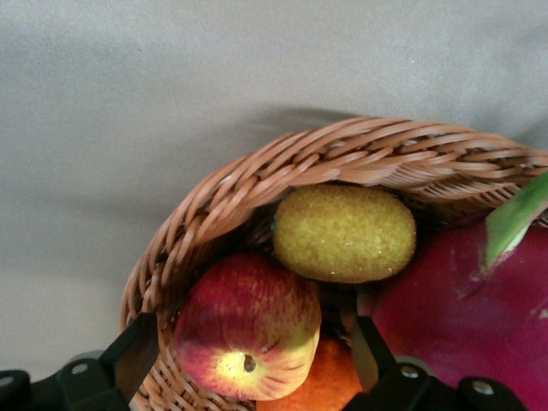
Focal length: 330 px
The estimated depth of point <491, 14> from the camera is 16.9 centimeters.
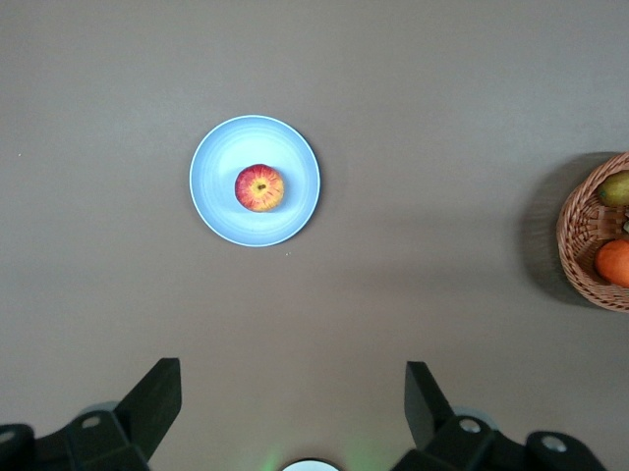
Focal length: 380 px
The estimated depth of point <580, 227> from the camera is 58.1 centimeters.
